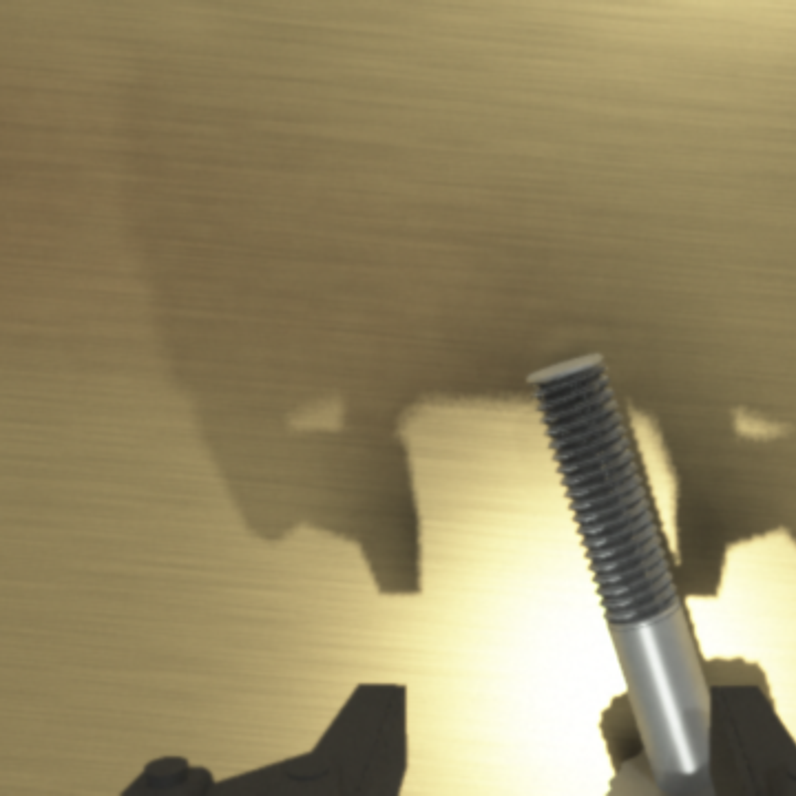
Distance from the fingertips to the bolt: 2 centimetres.
